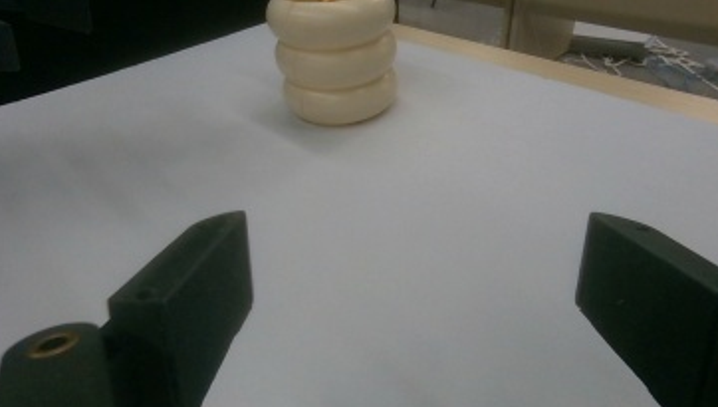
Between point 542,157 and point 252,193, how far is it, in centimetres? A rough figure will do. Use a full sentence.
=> Point 252,193 and point 542,157 sit about 21 centimetres from each other.
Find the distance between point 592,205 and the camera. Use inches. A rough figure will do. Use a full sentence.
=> Relative to the camera, point 592,205 sits at a depth of 11 inches.
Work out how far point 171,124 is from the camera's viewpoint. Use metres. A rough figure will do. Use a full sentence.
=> Point 171,124 is at a depth of 0.40 metres.
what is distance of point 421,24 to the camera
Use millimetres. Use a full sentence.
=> Looking through the camera, point 421,24 is about 2568 millimetres away.
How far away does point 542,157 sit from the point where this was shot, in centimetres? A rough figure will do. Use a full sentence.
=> Point 542,157 appears at a camera distance of 32 centimetres.
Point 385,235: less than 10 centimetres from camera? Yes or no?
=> No.
